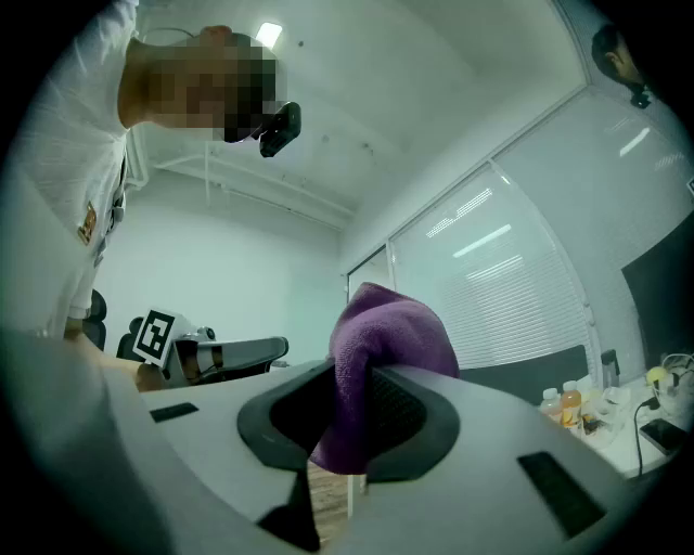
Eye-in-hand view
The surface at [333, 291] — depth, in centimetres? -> 240.2
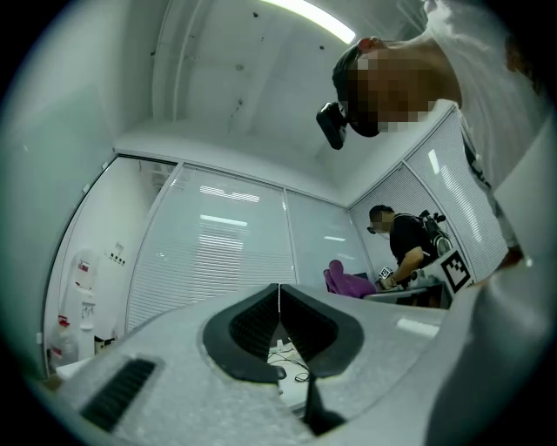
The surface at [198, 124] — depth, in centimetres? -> 173.3
